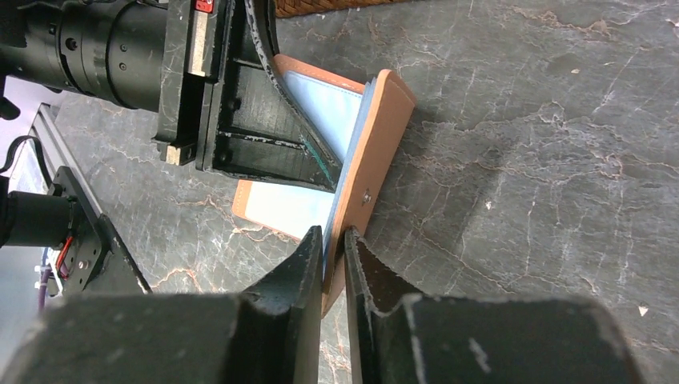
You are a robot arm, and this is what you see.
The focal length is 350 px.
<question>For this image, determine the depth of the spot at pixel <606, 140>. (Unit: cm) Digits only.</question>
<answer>15.3</answer>
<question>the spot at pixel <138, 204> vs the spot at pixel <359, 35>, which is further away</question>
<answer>spot at pixel <138, 204></answer>
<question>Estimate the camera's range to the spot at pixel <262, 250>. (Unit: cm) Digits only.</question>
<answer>25.7</answer>
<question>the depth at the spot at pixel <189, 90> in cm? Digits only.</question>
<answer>17.2</answer>
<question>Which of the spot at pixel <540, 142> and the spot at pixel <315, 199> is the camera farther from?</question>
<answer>spot at pixel <315, 199></answer>
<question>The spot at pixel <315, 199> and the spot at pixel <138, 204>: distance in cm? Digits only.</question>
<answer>25.3</answer>
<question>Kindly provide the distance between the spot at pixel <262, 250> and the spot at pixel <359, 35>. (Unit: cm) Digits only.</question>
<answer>16.9</answer>
